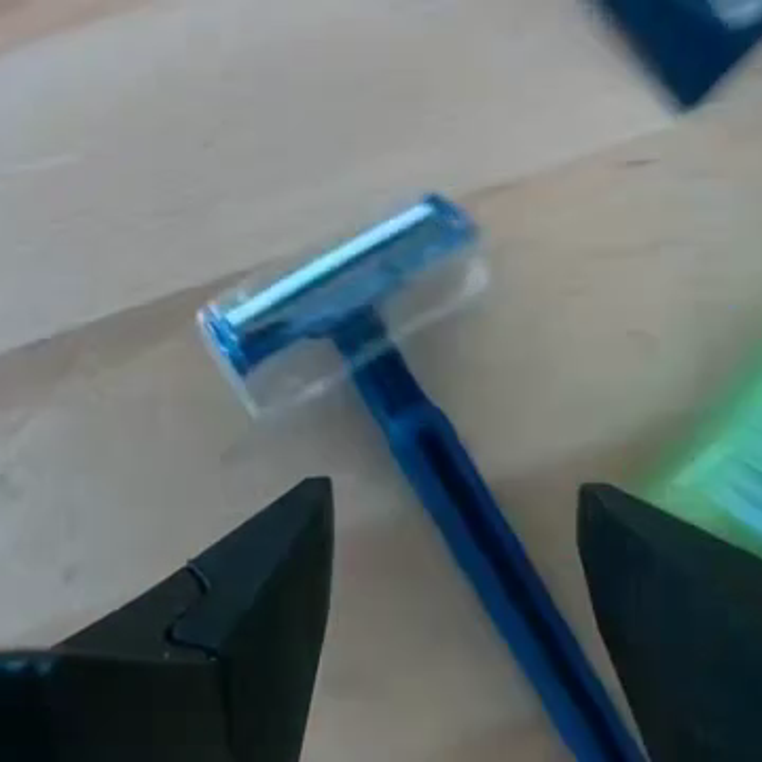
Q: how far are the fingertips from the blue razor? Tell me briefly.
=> Approximately 1.6 inches.
